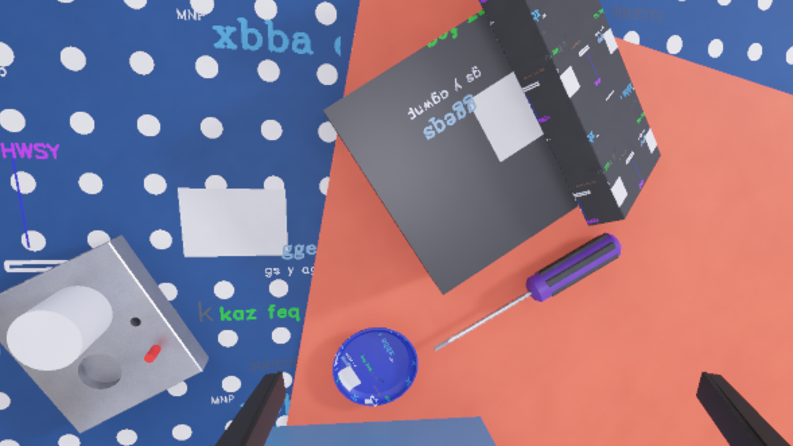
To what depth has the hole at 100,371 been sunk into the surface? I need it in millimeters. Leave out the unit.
7
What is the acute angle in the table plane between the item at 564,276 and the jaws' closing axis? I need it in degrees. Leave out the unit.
27
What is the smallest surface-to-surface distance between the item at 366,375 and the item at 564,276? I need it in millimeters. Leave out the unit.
11
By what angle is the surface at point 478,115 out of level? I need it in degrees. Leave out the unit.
0
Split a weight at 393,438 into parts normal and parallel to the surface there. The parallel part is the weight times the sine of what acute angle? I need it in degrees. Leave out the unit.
90
